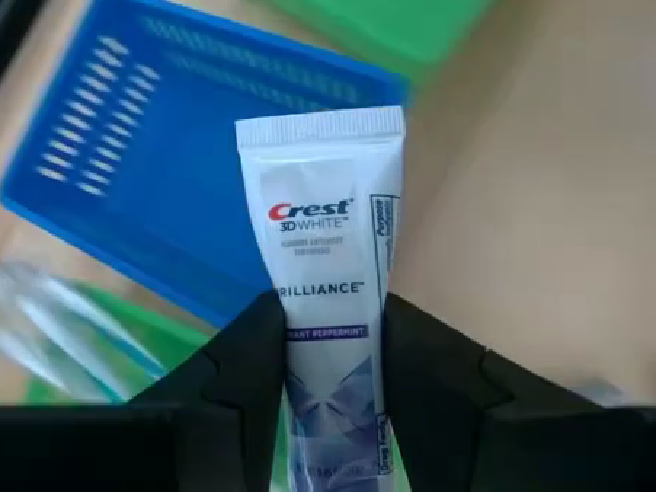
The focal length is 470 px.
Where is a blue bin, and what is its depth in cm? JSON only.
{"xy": [146, 157], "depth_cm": 25.4}
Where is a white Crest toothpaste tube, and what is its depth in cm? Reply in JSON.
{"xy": [319, 217], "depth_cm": 9.4}
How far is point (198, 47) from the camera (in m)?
0.220
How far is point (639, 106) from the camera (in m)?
0.202
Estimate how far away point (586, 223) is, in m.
0.201
